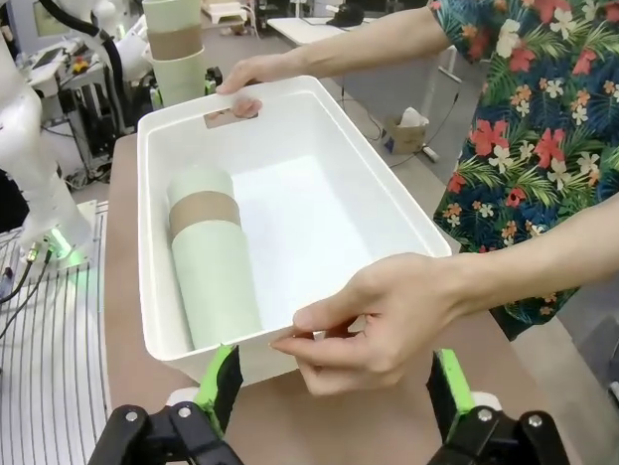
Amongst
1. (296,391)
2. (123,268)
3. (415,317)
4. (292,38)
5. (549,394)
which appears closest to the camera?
(415,317)

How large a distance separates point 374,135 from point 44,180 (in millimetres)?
2308

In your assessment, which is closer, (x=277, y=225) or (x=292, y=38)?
(x=277, y=225)

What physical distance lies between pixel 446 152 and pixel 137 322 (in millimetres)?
2536

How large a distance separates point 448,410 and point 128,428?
9.7 cm

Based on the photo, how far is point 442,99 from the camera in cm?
326.0

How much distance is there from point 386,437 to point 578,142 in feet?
1.602

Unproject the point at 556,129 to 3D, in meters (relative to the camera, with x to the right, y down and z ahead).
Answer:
(0.366, -0.156, 0.424)

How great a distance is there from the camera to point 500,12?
0.439 meters

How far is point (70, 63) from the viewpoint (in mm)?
1862

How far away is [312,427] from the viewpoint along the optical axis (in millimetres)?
406

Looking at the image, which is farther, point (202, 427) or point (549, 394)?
point (549, 394)

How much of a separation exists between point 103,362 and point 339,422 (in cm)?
47.9

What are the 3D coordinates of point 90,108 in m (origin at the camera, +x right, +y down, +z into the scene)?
(-1.621, -0.932, 2.191)

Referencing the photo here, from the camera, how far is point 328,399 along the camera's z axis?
43.4cm

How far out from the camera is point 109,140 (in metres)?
2.266

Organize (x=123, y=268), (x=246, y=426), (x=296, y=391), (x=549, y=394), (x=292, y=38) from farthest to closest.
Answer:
(x=292, y=38), (x=549, y=394), (x=123, y=268), (x=296, y=391), (x=246, y=426)

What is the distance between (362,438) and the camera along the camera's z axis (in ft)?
1.298

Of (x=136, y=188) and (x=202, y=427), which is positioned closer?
(x=202, y=427)

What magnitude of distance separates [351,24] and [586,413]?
2.405 meters

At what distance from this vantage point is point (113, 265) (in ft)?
1.899

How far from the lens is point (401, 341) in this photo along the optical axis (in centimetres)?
21.6

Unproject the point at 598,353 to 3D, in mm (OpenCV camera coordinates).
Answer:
(1524, 620, 1351)
